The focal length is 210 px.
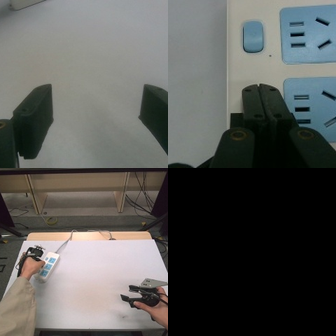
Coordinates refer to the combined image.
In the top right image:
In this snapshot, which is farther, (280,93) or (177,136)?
(177,136)

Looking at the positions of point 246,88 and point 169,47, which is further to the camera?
point 169,47

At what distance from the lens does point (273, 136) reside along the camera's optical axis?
0.074m

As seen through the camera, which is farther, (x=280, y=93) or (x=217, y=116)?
(x=217, y=116)

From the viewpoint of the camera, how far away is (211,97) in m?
0.144

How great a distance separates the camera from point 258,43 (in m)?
0.117

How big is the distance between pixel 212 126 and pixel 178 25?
82mm

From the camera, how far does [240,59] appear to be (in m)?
0.117

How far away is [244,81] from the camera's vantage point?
0.115 meters

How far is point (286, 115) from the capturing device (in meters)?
0.076

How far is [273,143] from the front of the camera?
2.94 inches

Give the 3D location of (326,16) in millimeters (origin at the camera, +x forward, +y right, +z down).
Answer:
(118, 42, -38)

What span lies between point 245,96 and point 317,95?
0.043 meters

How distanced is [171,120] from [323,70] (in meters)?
0.105

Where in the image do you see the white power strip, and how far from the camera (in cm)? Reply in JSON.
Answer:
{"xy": [288, 59], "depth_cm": 11.5}

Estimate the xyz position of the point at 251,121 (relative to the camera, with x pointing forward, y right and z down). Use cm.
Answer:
(7.4, 0.0, 1.3)

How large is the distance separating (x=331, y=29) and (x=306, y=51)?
1.9cm

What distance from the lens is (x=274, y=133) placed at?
0.241 ft
